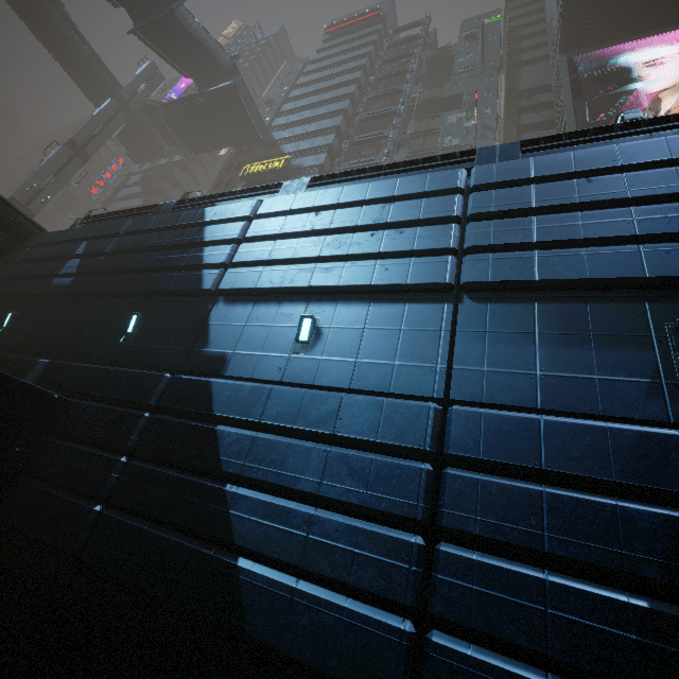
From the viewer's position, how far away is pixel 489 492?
448 cm

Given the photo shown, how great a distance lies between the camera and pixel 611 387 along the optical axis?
4.84m

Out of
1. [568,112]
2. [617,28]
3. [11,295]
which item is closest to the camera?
[11,295]

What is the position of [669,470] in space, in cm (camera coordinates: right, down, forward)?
(390, 155, 400)

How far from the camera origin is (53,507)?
22.3 feet

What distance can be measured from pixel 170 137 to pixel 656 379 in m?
52.2

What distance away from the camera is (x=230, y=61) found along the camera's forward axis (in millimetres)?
32344

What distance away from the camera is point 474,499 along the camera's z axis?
4500 mm

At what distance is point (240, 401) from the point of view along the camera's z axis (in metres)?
6.63

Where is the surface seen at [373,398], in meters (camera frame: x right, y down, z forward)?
(0.59, 1.00, 5.76)

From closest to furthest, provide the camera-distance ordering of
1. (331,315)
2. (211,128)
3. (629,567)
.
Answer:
(629,567)
(331,315)
(211,128)

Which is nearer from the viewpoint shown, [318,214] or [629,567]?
[629,567]

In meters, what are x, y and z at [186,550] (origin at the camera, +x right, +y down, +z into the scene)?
(-2.45, 3.37, 5.43)

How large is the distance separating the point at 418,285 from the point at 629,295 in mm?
3359

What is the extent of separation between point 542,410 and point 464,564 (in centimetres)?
243

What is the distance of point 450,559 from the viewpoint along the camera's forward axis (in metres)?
4.25

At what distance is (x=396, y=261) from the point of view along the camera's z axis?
7.21 metres

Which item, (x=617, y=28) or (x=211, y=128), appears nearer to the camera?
(x=617, y=28)

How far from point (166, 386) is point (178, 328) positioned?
1.77 meters

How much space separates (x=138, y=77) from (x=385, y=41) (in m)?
30.4

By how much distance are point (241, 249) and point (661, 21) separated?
3863 cm

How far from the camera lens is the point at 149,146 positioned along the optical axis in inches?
1781

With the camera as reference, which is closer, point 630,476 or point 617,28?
point 630,476
